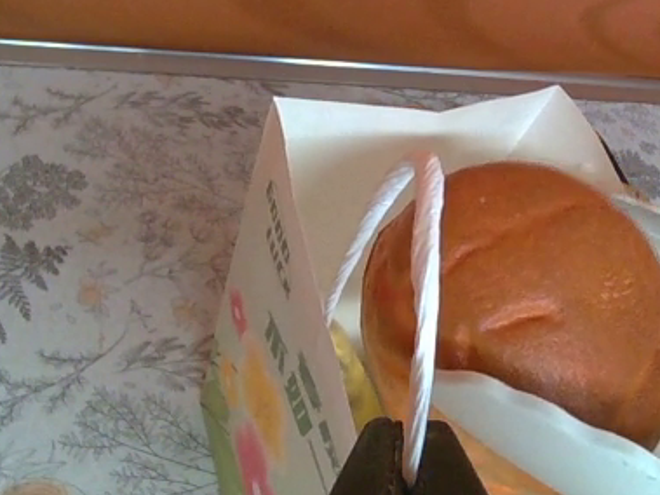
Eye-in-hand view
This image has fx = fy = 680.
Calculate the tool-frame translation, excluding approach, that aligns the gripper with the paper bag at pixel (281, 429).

4.1 cm to the left, then 9.4 cm down

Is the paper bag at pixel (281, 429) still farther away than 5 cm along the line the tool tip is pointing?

Yes

